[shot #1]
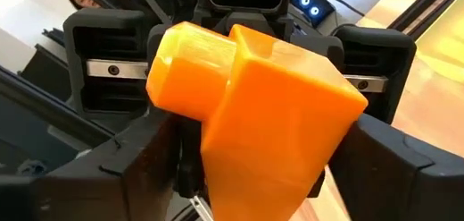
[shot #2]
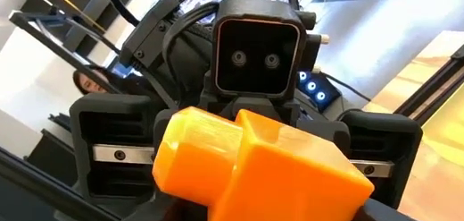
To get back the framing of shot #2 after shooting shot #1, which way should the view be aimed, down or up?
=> up
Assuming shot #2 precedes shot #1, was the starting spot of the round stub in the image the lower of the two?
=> yes
